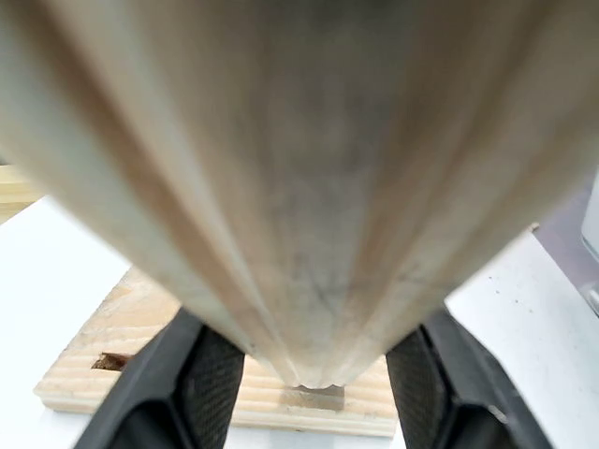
Operator: Tell me the distance between the camera and pixel [359, 242]. In centimeters, please. No need to be exact. Use a full sentence.
Robot: Pixel [359, 242] is at a depth of 5 cm.
Operator: Distance from pixel [453, 21] to pixel [495, 330], in centimeters? No need to be exact. Use a full sentence.
Robot: A straight line from pixel [495, 330] to pixel [453, 21] would be 25 cm long.
Operator: Along the viewing direction, how far away is pixel [405, 98], in centimeters? No need to be exact. Use a full sentence.
Robot: Measured from the camera, pixel [405, 98] is 4 cm away.
Operator: So how far away from us is pixel [417, 79] in this picture, in centimeters? No need to be exact. Use a full sentence.
Robot: From where the picture was taken, pixel [417, 79] is about 3 cm away.
Operator: Find the depth of pixel [148, 115]. In centimeters, please. No need to be exact. Use a full sentence.
Robot: Pixel [148, 115] is at a depth of 4 cm.
Operator: Find the distance between pixel [453, 21] and the camera. In centimeters, please. No need to be exact. Use a full sentence.
Robot: The image puts pixel [453, 21] at a depth of 3 cm.
